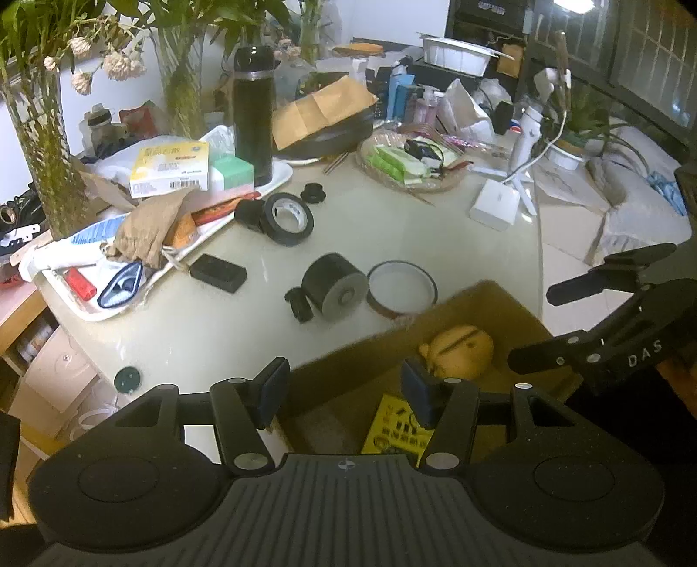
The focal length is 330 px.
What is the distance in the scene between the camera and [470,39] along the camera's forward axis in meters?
1.068

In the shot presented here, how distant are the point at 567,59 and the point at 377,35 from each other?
45.69 inches

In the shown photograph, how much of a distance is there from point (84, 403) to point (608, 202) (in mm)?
2170

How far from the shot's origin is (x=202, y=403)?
88mm

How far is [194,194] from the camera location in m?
0.403

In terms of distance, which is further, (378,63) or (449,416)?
(378,63)

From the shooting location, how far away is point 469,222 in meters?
0.515

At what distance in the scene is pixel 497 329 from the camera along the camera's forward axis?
30.0cm

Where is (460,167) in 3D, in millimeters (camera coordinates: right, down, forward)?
(237, -254, 606)

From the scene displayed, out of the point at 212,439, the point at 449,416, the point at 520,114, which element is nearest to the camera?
the point at 449,416

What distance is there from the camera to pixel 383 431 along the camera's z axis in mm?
220

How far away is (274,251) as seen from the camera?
1.356 feet

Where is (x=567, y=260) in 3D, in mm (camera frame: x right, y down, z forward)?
(1022, -139, 1238)

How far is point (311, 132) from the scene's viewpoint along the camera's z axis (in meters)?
0.518

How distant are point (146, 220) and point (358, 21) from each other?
150.8cm

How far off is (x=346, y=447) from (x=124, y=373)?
0.744ft

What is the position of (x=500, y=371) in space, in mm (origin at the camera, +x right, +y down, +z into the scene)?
(159, 83, 299)

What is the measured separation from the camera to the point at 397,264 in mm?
418

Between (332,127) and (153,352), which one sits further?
(332,127)

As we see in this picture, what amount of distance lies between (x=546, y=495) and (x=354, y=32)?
1.743 meters

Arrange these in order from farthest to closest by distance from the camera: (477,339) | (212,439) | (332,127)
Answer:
(332,127)
(477,339)
(212,439)

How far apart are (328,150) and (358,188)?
0.355 feet
